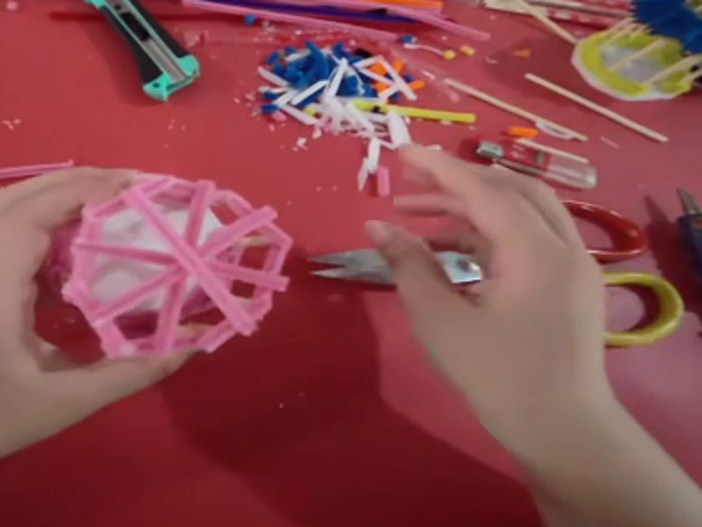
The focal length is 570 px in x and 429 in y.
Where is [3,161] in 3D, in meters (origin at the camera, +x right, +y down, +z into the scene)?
(-0.193, -0.073, 0.276)

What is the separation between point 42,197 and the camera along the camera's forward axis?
0.558 ft

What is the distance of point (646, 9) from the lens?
0.416 m

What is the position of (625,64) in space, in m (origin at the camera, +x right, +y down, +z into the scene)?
(0.197, -0.199, 0.474)

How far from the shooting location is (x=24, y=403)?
6.90 inches

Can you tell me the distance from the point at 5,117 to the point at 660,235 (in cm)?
41.7

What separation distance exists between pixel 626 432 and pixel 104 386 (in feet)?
0.582

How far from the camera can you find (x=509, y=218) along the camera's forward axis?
231mm

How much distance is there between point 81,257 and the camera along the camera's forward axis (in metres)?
0.167

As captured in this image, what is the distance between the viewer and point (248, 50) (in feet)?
1.213

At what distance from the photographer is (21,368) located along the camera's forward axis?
17.1cm

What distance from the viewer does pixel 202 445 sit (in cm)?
27.1

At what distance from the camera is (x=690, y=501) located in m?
0.255

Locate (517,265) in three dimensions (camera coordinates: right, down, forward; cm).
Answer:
(5.5, -0.1, 22.9)
